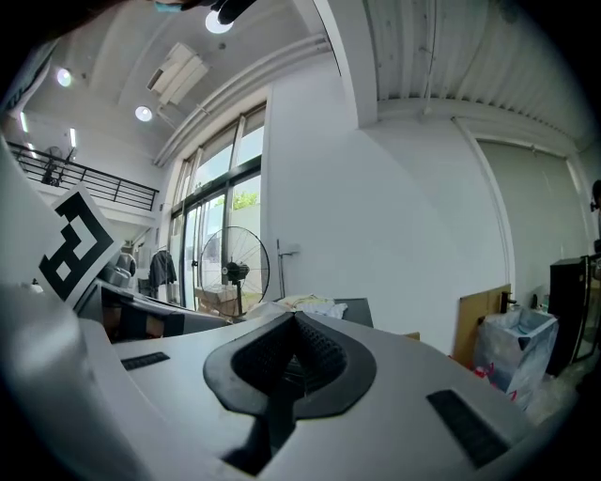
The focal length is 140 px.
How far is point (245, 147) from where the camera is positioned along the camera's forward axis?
2.136 m

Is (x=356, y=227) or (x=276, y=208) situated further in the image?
(x=276, y=208)

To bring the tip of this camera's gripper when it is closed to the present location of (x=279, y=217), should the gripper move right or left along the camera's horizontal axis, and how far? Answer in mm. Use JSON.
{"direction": "left", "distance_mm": 183}

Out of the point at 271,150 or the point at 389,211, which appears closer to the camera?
the point at 389,211

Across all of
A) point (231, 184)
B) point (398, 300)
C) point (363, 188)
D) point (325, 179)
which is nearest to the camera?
point (398, 300)

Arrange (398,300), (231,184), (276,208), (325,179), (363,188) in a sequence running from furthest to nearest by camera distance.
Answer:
(231,184) → (276,208) → (325,179) → (363,188) → (398,300)

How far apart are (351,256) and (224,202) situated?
6.420ft

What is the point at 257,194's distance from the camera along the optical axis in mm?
1850

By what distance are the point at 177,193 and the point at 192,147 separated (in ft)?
4.303

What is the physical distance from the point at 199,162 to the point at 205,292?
3141 millimetres

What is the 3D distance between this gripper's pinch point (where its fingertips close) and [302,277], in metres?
1.093

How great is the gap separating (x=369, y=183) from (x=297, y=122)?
46.21 inches

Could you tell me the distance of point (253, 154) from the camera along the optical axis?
2007 mm

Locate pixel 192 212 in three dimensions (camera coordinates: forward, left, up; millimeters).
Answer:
(2480, 2192, 567)

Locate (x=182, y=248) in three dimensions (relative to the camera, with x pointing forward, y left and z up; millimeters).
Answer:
(2428, 2382, -162)

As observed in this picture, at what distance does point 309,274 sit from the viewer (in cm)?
115.1

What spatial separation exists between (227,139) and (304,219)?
109.03 inches

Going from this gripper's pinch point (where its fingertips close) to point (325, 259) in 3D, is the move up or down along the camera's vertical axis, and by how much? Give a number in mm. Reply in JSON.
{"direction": "down", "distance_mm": 101}

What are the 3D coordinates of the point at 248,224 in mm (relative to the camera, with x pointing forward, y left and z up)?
(1830, 681, 207)

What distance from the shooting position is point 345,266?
105.8 centimetres

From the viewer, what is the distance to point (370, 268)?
987mm

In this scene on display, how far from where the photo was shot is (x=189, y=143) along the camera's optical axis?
2.659m

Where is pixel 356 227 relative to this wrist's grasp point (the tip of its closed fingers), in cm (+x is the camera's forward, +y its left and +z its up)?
(95.5, -44.9, 15.2)

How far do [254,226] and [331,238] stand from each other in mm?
1087

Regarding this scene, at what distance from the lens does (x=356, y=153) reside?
3.690 ft

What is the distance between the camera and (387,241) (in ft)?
3.163

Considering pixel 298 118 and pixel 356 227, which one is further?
pixel 298 118
